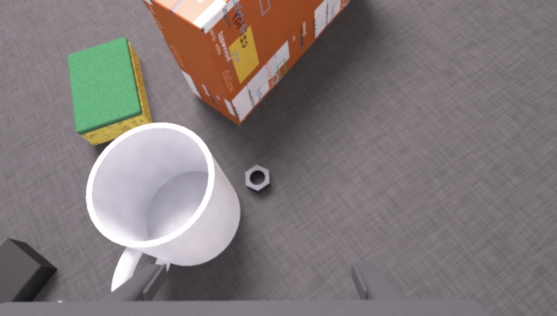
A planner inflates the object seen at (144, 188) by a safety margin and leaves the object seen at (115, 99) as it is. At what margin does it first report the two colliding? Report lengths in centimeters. 5.5
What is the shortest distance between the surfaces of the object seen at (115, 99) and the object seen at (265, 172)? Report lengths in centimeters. 10.3
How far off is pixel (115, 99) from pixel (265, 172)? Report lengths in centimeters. 14.6
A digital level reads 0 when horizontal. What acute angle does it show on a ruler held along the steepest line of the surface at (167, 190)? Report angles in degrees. 0
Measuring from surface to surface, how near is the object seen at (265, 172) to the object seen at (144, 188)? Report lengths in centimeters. 1.0
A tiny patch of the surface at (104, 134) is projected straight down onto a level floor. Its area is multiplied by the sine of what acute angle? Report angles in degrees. 0
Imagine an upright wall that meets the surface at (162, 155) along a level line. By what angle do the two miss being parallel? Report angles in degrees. 0
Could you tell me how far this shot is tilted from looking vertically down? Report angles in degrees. 24
